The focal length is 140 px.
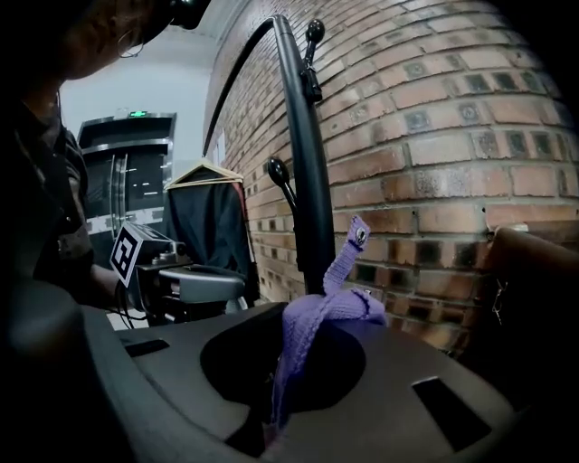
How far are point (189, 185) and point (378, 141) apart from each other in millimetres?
858

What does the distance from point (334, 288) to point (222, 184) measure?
31.55 inches

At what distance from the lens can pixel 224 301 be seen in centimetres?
14.1

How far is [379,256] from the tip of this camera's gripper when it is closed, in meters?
0.254

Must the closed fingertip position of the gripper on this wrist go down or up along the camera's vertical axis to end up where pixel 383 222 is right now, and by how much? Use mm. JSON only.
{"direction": "up", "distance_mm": 74}

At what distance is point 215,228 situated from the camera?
684 millimetres

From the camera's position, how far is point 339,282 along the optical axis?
0.307 ft

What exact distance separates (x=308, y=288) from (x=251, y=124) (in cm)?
80.2

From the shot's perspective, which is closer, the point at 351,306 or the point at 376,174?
the point at 351,306

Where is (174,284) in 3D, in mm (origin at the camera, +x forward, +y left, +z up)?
(121, 130, -59)

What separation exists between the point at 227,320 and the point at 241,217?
68.5cm

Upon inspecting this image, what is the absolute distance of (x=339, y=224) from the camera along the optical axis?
32.9 cm

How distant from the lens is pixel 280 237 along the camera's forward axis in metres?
0.539

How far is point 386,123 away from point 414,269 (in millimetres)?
295

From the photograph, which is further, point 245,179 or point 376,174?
point 245,179

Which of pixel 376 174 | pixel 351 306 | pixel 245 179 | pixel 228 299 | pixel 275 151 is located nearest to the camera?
pixel 351 306

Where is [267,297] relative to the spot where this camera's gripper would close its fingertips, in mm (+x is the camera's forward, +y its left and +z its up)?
(617, 120, -313)

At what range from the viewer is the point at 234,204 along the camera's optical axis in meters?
0.689

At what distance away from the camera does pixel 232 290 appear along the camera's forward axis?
0.136 metres

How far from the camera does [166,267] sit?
134mm

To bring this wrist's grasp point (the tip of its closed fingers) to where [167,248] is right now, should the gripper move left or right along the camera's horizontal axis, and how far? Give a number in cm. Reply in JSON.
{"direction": "left", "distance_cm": 17.1}

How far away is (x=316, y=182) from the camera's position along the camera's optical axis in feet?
0.282

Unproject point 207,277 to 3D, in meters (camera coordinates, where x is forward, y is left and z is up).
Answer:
(0.131, 0.089, -0.049)

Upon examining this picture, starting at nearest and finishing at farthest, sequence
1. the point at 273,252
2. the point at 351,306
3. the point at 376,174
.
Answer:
the point at 351,306
the point at 376,174
the point at 273,252

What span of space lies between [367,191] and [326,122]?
218 mm

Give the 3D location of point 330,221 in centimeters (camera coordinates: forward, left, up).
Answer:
(9.5, -2.9, 0.8)

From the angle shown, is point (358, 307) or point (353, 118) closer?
point (358, 307)
